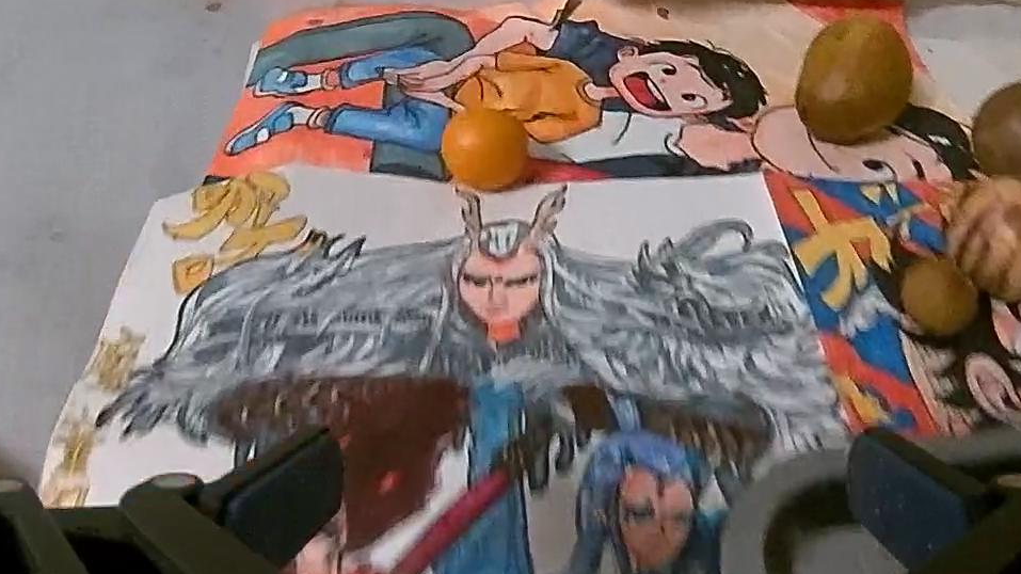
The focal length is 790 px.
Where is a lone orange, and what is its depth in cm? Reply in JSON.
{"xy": [484, 148], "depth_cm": 30.8}
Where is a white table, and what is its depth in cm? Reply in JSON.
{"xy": [13, 143], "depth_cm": 44.2}
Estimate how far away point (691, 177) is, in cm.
33.6
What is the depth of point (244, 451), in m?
0.204
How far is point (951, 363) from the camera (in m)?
0.260
